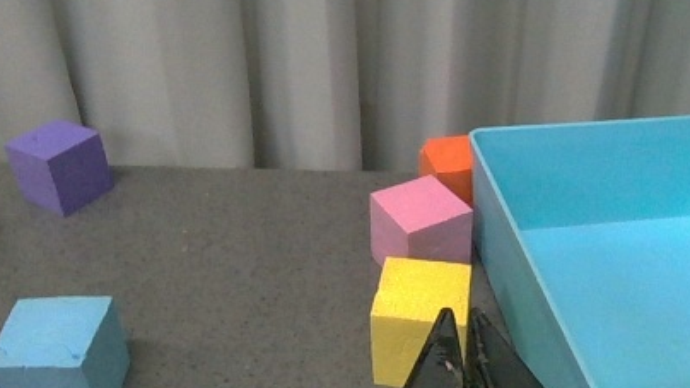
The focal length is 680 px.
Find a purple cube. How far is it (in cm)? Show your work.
Position in the image: (57, 161)
Edge pixels: (19, 185), (103, 149)
Size in pixels = sqrt((103 - 19)^2 + (185 - 149)^2) = 91 px
Physical size: about 8.5 cm
Depth = focal length * physical size / size in pixels = 680 * 8.5 / 91 = 63.5 cm
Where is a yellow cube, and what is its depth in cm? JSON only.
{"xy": [417, 289], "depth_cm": 43.6}
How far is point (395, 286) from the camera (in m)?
0.44
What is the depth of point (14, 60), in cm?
63.7
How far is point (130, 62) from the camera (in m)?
0.65
